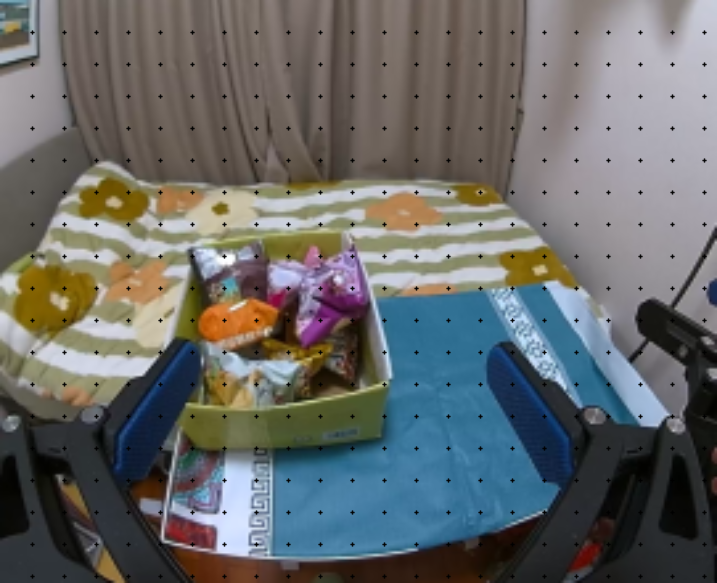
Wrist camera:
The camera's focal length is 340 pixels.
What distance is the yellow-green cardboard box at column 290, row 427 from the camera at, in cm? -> 33.9 cm
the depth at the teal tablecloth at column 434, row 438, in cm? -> 41.0 cm
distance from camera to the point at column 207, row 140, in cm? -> 131.4 cm
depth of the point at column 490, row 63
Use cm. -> 117.9 cm
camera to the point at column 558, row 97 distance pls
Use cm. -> 100.9 cm
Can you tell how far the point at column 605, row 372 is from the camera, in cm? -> 44.5 cm
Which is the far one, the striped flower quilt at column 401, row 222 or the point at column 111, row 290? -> the striped flower quilt at column 401, row 222
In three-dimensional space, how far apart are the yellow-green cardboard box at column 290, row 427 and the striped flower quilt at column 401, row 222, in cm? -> 94.9 cm
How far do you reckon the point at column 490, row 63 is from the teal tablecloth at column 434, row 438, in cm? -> 149.7 cm
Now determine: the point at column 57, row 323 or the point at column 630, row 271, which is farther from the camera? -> the point at column 630, row 271
